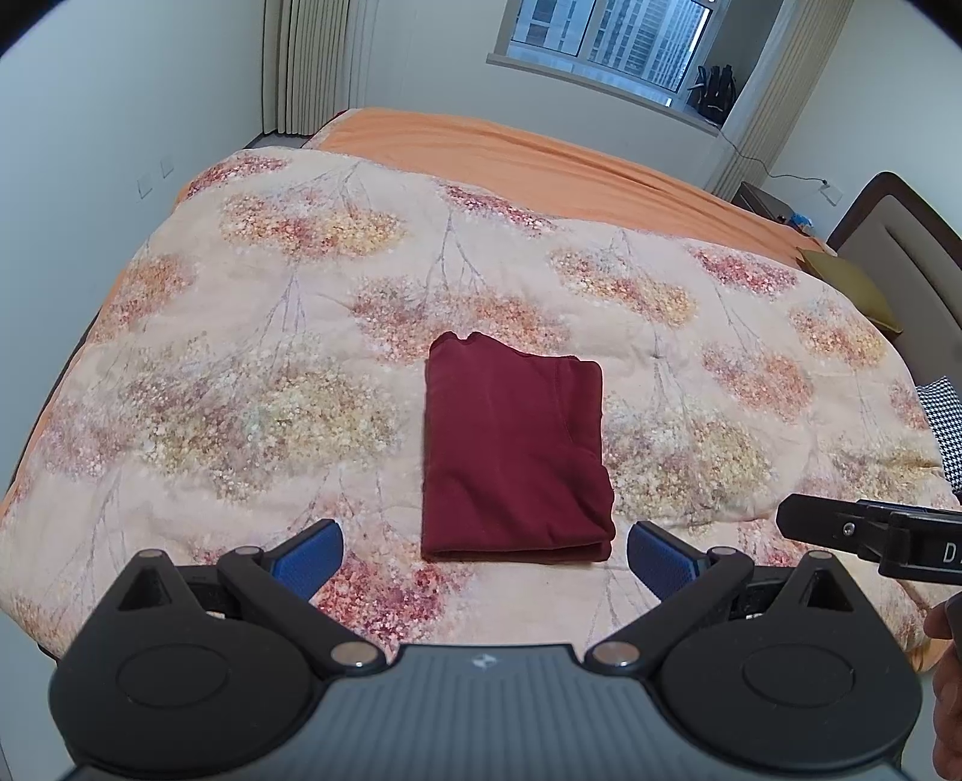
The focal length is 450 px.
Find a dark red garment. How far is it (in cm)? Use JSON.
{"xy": [516, 476], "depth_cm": 42.7}
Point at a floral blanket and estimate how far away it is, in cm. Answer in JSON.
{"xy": [242, 394], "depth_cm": 39.7}
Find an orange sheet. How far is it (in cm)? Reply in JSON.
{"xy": [546, 175], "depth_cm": 108.6}
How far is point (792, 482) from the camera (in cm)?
50.8
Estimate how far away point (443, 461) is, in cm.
41.9
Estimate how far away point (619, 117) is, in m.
2.091
